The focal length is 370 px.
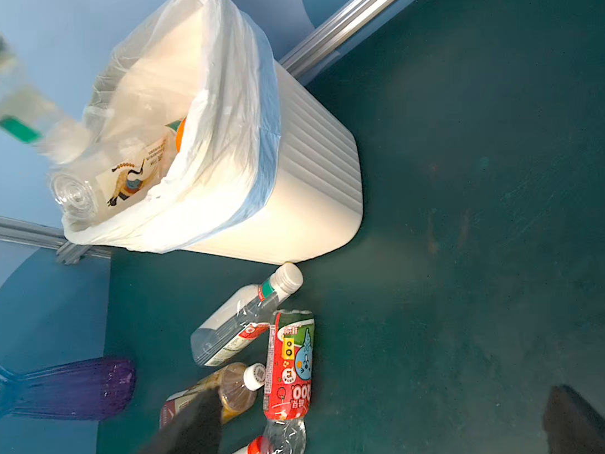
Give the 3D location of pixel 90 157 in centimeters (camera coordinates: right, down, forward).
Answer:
(-21.9, -7.3, 44.8)

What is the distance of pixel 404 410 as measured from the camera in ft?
1.472

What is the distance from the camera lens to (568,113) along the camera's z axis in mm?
380

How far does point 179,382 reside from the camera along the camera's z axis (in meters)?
0.746

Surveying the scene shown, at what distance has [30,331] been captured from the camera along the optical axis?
89.7 cm

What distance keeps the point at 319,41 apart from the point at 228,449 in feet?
2.023

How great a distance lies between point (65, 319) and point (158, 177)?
0.607 metres

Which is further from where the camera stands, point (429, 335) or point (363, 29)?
point (363, 29)

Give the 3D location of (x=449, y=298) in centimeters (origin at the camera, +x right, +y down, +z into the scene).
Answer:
(18.1, 8.1, 43.7)

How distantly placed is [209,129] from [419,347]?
13.05 inches

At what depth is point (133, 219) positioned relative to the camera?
0.373 m

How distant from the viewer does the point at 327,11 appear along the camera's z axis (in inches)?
23.36

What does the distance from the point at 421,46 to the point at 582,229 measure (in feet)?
1.158

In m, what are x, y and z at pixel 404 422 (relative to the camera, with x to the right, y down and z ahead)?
(0.125, 0.216, 0.446)

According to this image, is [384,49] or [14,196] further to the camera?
[14,196]

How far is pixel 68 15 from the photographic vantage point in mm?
573

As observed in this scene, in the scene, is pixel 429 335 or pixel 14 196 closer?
pixel 429 335

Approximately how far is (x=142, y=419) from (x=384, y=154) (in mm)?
645

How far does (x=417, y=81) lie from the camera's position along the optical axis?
538 mm

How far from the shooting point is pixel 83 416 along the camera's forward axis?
0.806 metres

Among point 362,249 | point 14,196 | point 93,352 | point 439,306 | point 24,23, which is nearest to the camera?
point 439,306

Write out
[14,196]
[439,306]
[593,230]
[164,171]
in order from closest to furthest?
[593,230]
[439,306]
[164,171]
[14,196]

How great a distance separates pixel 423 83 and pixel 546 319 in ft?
1.150
